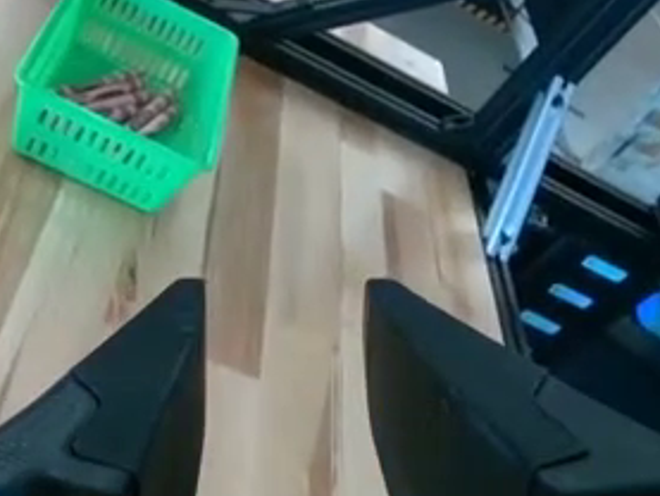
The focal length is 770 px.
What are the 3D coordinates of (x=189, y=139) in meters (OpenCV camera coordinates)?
(-0.086, -0.066, 0.460)

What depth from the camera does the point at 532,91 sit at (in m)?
0.654

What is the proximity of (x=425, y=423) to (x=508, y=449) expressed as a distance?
18mm

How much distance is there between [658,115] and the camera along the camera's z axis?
291.1cm

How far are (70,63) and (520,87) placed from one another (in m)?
0.368

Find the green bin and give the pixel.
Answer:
(127, 120)

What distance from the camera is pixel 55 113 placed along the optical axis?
0.380 m

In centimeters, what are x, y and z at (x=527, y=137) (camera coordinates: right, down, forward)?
(15.7, -9.1, 64.9)

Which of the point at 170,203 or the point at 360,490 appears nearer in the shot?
the point at 360,490

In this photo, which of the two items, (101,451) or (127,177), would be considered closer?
(101,451)

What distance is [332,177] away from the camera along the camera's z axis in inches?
22.53

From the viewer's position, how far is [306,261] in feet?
1.619

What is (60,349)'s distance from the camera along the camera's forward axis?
0.351 m

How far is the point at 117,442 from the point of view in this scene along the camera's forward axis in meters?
0.062

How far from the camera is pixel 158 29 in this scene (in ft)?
1.638

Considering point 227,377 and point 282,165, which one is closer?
point 227,377

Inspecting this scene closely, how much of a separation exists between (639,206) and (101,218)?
1.895 feet

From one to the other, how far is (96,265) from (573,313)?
543mm
